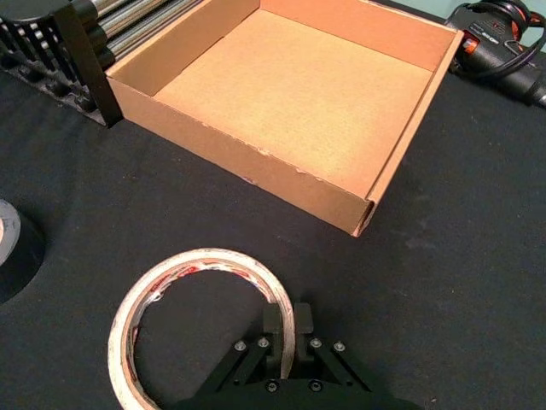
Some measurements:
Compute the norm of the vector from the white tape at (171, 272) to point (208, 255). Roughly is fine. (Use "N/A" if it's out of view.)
About 22 mm
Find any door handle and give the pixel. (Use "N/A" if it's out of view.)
N/A
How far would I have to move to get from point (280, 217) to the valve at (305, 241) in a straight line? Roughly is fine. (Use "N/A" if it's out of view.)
N/A
